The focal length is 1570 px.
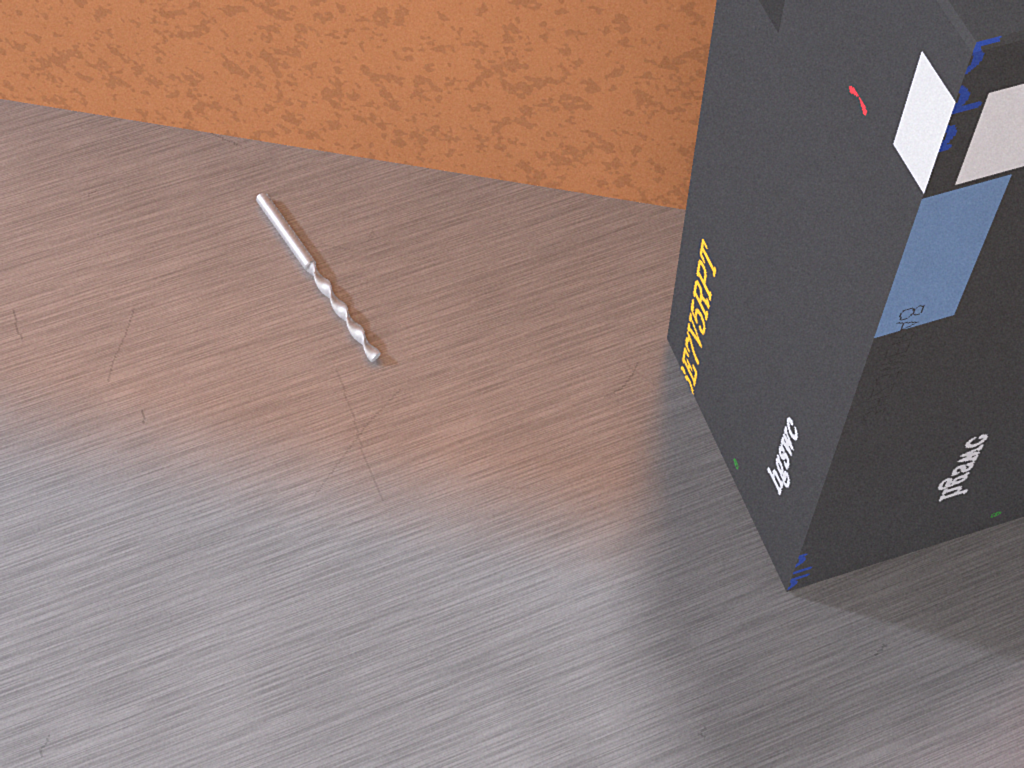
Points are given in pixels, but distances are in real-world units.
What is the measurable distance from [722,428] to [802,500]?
0.04 m

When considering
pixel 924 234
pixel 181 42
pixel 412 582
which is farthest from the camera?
pixel 181 42

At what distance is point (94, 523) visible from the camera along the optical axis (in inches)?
12.81

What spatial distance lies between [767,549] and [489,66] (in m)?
0.12

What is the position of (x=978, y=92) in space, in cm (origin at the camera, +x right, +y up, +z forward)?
(5.8, 3.6, 19.5)

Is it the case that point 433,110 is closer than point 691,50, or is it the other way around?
point 691,50

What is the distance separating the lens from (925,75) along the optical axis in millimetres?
201

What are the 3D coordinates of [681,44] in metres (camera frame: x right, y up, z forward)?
(0.035, 0.071, 0.326)

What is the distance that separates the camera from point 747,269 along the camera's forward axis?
0.29 metres

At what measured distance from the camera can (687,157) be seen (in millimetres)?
355

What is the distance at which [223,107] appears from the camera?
37.4cm

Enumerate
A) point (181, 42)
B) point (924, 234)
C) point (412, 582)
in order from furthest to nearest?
point (181, 42) > point (412, 582) > point (924, 234)

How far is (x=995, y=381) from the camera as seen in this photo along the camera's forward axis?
0.27 meters

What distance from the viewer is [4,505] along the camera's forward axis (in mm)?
328

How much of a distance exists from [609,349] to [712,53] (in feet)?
0.30

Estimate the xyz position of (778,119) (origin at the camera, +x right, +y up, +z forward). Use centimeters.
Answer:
(4.3, 4.3, 25.2)

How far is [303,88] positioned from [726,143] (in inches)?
4.84

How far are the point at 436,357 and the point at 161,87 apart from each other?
0.315 ft

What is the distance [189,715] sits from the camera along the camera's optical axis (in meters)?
0.30

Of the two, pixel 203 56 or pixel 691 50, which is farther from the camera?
pixel 203 56

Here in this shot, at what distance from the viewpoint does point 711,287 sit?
309mm

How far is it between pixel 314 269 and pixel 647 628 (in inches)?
4.44

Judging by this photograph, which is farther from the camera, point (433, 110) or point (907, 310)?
point (433, 110)
